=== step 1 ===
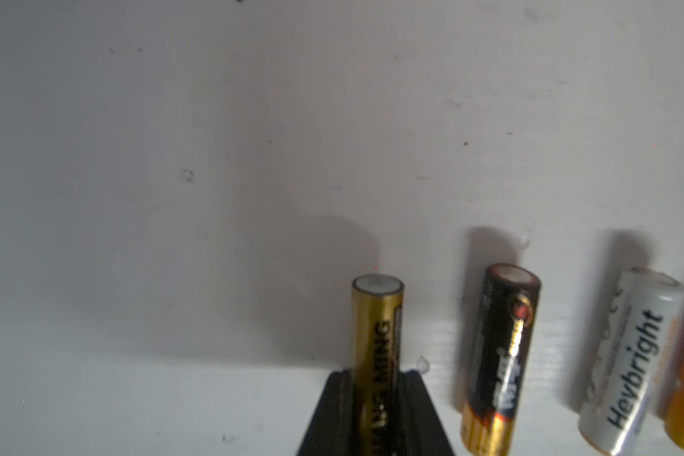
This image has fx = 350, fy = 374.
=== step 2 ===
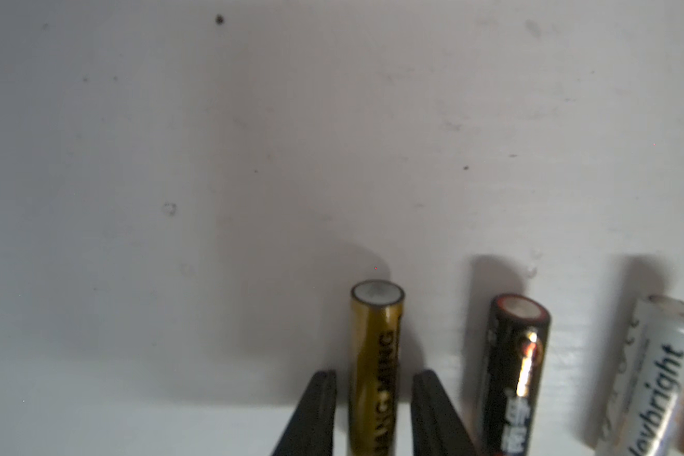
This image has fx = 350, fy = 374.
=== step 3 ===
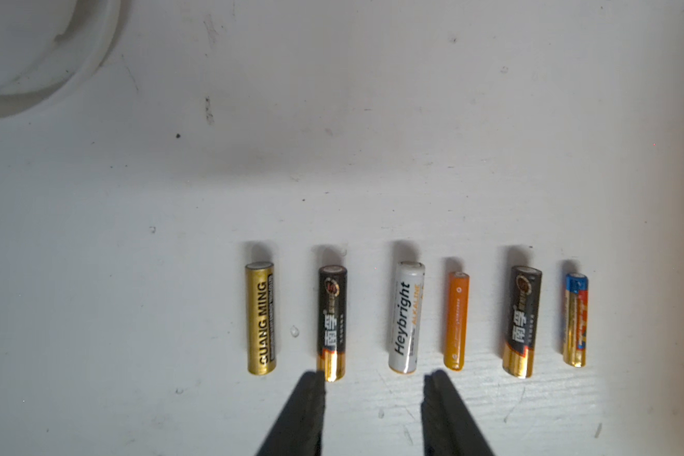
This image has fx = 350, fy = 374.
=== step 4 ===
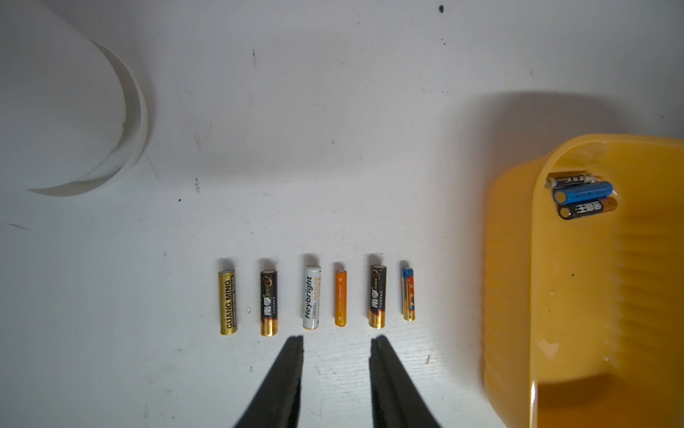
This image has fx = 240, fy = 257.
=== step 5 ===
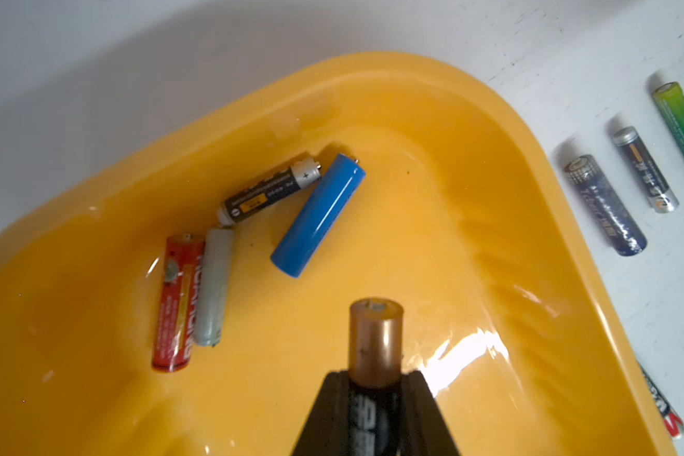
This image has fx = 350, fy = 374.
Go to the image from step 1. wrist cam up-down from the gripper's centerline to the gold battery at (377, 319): up: 2.6 cm
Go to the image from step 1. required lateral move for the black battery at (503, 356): right
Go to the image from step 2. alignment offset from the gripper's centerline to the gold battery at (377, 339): left: 0.0 cm; up: 2.2 cm
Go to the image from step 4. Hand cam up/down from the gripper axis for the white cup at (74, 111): up
